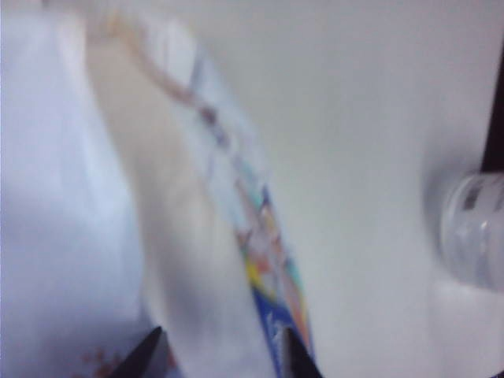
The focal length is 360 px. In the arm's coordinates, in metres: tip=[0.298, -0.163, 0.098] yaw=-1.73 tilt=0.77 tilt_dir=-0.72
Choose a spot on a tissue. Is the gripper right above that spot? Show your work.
Tissue: at (173, 236)
Where the gripper would land: (162, 291)
Gap right in the image ≈ 0.003 m
Gap up in the image ≈ 0.024 m
Image right, in the arm's axes = (cos(yaw), sin(yaw)) = (cos(-1.73), sin(-1.73)) = (-0.159, -0.987)
Image up, in the arm's axes = (-sin(yaw), cos(yaw)) = (0.987, -0.159)
Move = gap right · image right + gap up · image up = 0.003 · (-0.159, -0.987) + 0.024 · (0.987, -0.159) = (0.023, -0.007) m
New position = tip + move = (0.298, -0.163) + (0.023, -0.007) = (0.321, -0.170) m
Length of the move = √(0.023² + (-0.007)²) = 0.024 m
Lined up (within 0.02 m)? 0.024 ≥ 0.02, so no
